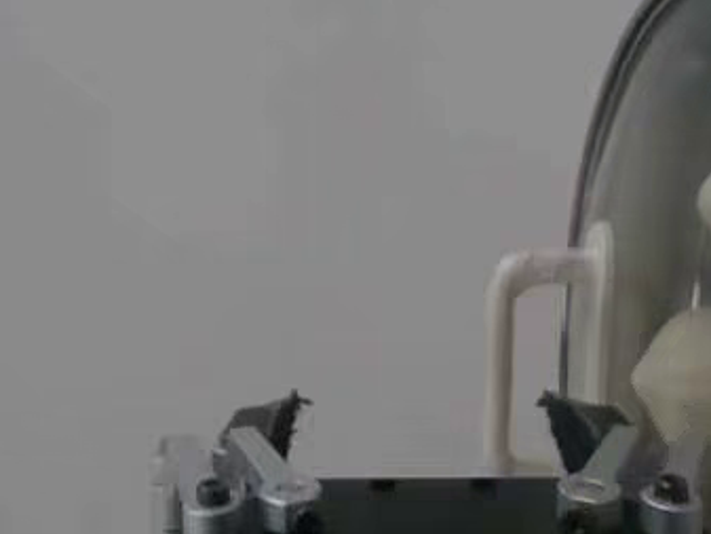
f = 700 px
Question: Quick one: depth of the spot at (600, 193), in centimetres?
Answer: 35.9cm.

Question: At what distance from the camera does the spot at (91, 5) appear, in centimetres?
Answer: 57.4cm.

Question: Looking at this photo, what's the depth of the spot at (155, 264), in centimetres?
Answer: 57.2cm.

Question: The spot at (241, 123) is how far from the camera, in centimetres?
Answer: 58.2cm.

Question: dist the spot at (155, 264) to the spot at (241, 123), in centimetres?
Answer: 13.6cm.

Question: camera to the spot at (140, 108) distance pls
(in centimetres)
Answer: 57.3cm.

